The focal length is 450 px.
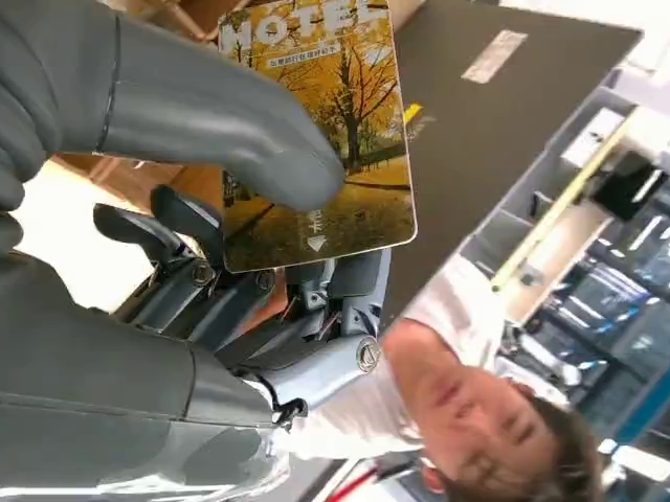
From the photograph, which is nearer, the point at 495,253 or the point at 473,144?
the point at 473,144

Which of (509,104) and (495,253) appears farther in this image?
(495,253)

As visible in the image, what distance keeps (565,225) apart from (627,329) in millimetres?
2842

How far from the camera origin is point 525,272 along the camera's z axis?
2780 millimetres

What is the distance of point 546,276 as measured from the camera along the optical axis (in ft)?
8.95

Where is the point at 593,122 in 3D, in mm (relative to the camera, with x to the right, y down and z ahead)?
(1488, -740, 2599)

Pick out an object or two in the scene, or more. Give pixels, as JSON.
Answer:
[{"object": "card", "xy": [324, 121]}]

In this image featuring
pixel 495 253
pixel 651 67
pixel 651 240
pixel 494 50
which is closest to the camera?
pixel 494 50

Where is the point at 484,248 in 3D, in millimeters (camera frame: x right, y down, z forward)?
(909, -15, 2760)

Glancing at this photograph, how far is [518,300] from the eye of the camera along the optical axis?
272.3cm

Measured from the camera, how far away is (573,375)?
6.420ft

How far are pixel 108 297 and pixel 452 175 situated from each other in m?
0.36

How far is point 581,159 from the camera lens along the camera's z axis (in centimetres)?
255.7

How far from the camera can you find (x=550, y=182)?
2.66 m

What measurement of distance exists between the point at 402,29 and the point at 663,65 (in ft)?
1.15

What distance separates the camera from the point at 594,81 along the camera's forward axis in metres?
0.38

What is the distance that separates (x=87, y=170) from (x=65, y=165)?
0.040 ft

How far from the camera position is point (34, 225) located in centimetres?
35.9
